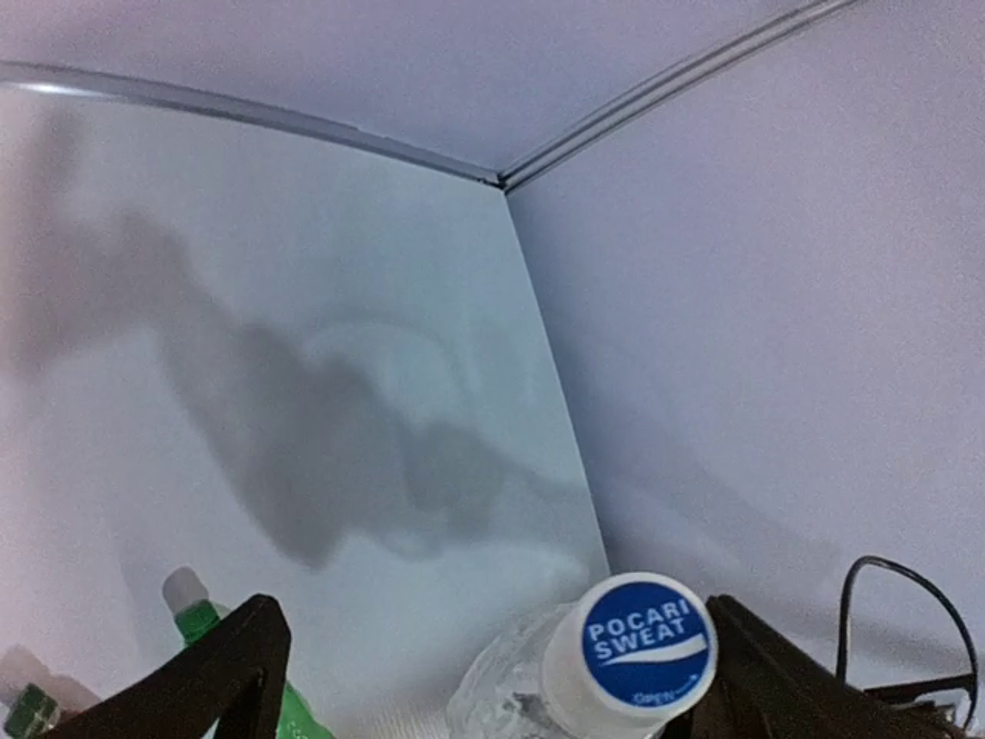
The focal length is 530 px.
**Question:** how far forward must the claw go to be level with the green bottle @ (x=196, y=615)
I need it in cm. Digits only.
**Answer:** 12.2

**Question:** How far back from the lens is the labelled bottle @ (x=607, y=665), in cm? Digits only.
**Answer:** 7.8

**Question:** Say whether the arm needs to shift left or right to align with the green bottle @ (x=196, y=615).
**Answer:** left

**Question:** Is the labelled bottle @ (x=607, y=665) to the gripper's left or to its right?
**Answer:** right

